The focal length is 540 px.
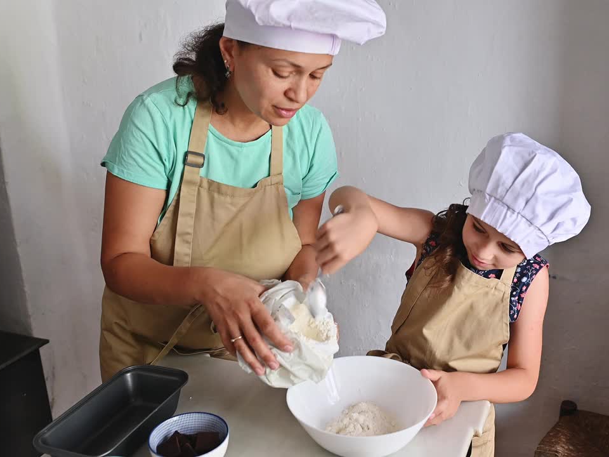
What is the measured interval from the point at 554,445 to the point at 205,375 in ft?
3.99

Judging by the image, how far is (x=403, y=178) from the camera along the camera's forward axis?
2.16 meters

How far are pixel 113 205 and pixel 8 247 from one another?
1106mm

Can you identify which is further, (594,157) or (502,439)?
(502,439)

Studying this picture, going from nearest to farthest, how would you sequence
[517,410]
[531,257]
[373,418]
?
[373,418]
[531,257]
[517,410]

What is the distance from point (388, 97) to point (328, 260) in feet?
3.67

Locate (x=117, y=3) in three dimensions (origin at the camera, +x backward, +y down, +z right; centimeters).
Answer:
(-217, -88, -73)

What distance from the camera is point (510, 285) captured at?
4.51 feet

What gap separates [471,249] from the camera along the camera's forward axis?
53.9 inches

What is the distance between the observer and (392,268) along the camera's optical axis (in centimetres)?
228

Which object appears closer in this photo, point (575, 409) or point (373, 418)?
point (373, 418)

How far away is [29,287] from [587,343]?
7.04ft

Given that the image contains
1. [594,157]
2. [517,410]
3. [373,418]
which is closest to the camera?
[373,418]

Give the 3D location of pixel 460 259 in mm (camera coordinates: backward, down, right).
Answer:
(-1451, 84, 424)

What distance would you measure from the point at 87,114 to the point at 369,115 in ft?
3.77

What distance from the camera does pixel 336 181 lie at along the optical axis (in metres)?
2.34

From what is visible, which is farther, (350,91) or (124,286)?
(350,91)

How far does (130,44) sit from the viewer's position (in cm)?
222

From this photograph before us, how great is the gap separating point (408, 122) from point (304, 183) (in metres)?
0.75

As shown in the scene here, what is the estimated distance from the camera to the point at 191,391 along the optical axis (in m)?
1.25

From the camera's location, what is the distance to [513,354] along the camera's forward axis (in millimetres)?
1380

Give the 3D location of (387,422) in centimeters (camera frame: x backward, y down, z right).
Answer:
(-114, 41, 18)

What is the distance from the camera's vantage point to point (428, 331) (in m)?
1.38
